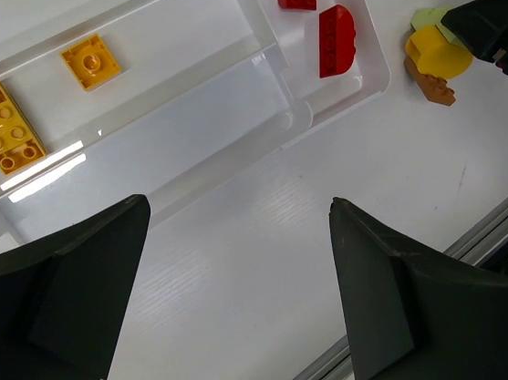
[request] In top-left-origin pixel coordinates, is the y of the lime brick at (x=427, y=15) minus the y of the brown brick at (x=431, y=87) negative or positive?
[reply] Negative.
[request] Would the centre of the photo get closer to the brown brick at (x=431, y=87) if the brown brick at (x=431, y=87) were nudged slightly rightward?
[reply] No.
[request] A gripper heading camera-right to come level with the brown brick at (x=431, y=87) halts here. Which error is this, overshot or stopped short?
[reply] Stopped short.
[request] To approach the lime brick at (x=427, y=15) from its side facing away from the gripper, should you come in from the right or left, in the camera's view?
[reply] Right.
